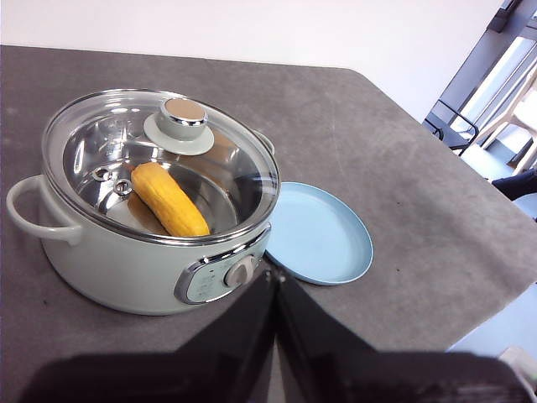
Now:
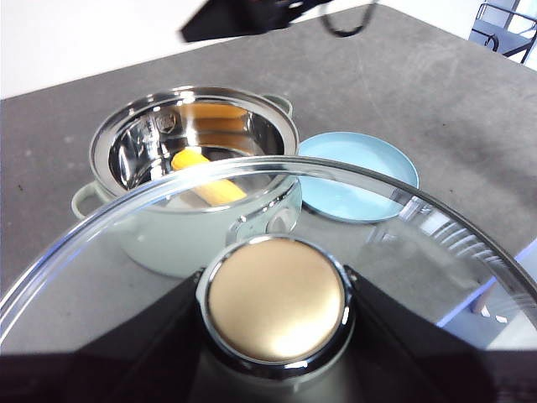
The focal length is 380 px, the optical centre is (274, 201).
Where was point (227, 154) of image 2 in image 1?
[195, 178]
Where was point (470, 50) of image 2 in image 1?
[428, 140]
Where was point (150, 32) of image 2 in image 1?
[135, 25]
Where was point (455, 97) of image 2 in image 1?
[411, 180]
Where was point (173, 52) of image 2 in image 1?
[151, 52]
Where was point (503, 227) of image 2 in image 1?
[438, 318]
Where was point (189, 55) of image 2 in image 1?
[168, 61]
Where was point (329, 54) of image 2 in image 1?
[306, 104]
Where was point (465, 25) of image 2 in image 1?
[422, 114]
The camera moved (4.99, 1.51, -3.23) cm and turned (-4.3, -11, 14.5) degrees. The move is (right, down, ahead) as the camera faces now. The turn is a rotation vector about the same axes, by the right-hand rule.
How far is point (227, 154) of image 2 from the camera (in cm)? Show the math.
In image 1: (195, 178)
Lens distortion: small
Corrected for the turn = (195, 178) rotated by (4.3, 11, -14.5) degrees = (261, 161)
Shift in x = 261 - 227 = 34 px
Pixels from centre = 261 - 274 = -13 px
Depth = (focal length * move right - pixels from centre * move ahead) / shift = (380 * 4.99 - (-13) * (-3.23)) / 34 = (1896.2 - 41.99) / 34 = 1854.21 / 34 = 54.5 cm
